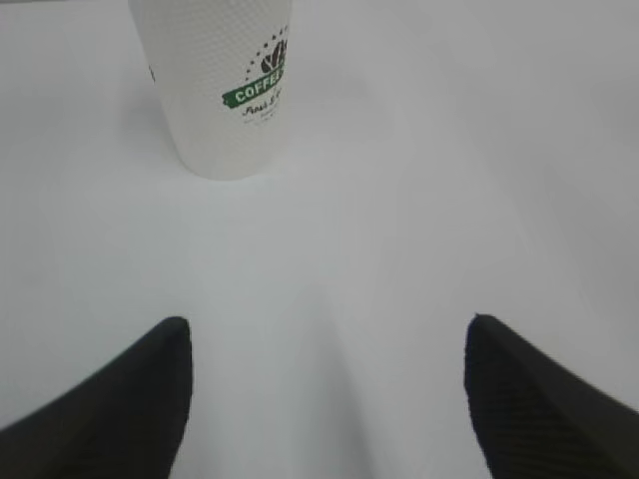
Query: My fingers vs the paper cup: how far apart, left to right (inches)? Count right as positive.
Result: -1.9
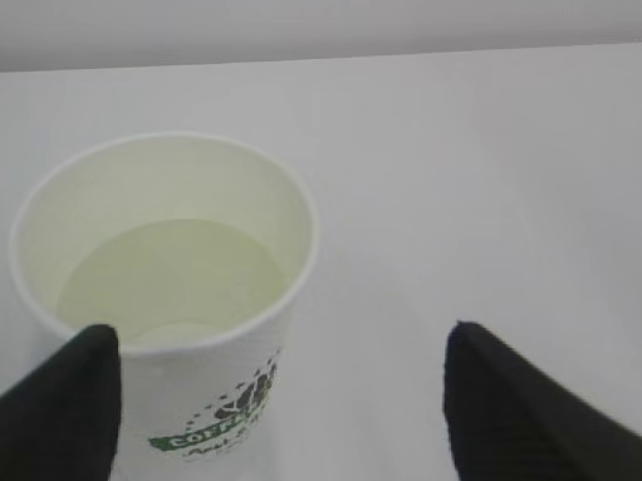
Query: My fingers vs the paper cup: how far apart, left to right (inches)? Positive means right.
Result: -0.9
